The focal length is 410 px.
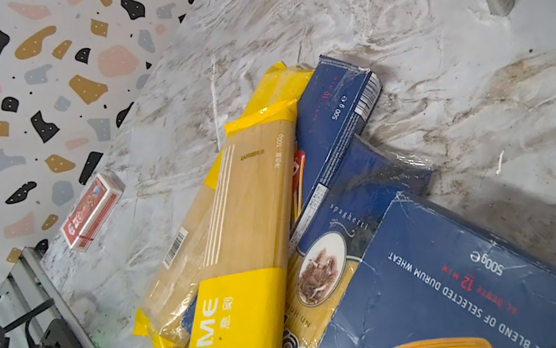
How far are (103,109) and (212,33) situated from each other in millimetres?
251

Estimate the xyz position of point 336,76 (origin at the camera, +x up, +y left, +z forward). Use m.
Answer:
(0.089, -0.058, 0.389)

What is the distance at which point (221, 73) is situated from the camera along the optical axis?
1.970ft

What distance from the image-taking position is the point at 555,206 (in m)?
0.25

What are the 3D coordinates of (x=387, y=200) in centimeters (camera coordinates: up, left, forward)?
(-1.9, -8.6, 31.1)

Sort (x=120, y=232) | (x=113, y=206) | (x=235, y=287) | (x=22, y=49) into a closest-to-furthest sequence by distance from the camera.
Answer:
(x=235, y=287), (x=120, y=232), (x=113, y=206), (x=22, y=49)

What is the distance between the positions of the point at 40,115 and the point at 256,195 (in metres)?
0.52

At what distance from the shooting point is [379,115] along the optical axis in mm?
378

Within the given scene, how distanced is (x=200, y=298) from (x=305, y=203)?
11.0cm

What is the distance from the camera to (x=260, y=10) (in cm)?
59.9

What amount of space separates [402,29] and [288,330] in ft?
0.93

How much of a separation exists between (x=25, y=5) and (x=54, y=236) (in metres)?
0.33

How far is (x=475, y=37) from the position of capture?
0.34 meters

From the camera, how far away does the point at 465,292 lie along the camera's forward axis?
0.21m

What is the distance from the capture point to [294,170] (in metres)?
0.39

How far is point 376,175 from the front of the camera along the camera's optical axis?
32.4cm

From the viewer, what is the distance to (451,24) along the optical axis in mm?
359

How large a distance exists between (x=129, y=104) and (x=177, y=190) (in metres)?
0.32

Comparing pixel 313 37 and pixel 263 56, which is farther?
pixel 263 56

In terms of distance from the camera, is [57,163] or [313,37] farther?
[57,163]

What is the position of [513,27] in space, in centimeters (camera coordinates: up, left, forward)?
(11.8, -20.2, 31.2)

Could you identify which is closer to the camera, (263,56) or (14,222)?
(263,56)

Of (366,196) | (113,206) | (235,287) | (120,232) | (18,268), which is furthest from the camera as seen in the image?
(18,268)
